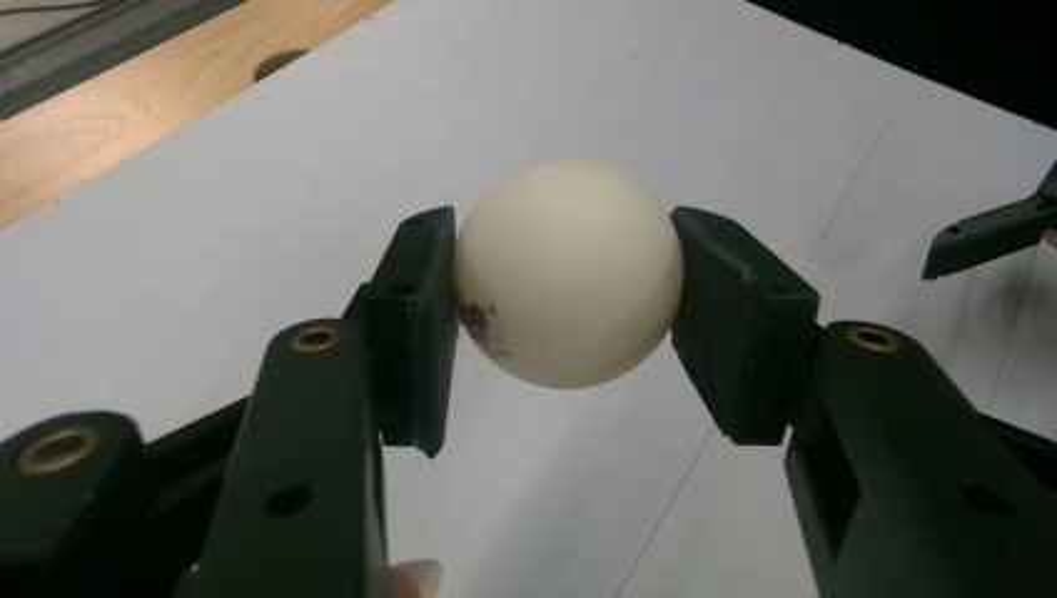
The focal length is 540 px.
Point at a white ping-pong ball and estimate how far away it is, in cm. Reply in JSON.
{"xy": [567, 275], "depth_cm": 9.6}
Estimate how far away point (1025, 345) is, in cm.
25.1
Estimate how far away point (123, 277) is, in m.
0.236
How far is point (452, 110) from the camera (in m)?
0.308
